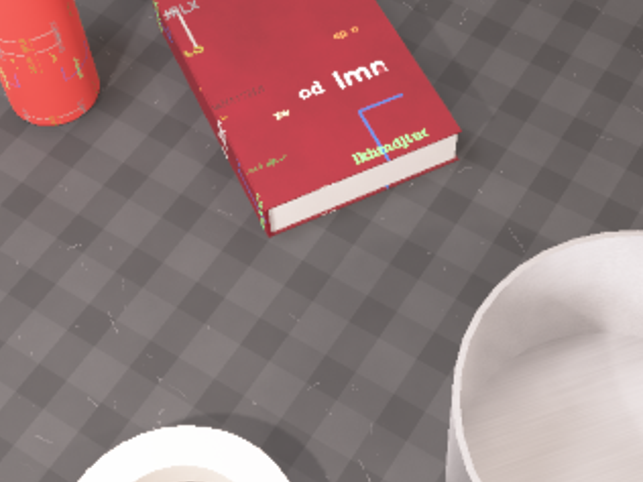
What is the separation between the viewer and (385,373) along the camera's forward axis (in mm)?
585

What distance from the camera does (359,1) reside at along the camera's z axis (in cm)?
67.9

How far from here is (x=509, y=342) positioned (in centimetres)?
56.2

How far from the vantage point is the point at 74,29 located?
625 millimetres

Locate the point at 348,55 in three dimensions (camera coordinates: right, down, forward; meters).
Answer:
(0.016, -0.106, 0.658)

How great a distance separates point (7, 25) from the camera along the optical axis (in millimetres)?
594

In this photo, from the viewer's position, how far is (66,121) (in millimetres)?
667

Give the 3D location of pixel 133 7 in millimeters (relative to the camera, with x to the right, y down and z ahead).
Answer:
(-118, -147, 720)

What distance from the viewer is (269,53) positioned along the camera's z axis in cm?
66.0

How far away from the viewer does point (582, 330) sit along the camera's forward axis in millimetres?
585
